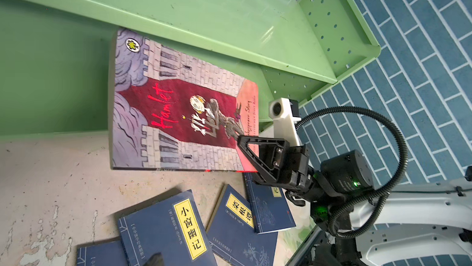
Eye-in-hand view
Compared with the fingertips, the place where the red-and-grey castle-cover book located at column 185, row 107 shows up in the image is higher.
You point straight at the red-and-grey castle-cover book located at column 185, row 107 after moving 6cm to the left and 2cm up.
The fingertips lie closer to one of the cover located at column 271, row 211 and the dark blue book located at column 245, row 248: the dark blue book.
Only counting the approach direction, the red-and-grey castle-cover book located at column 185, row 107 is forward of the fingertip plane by 17cm.
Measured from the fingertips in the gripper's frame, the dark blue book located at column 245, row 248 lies 2cm to the right, 30cm down and 23cm forward.
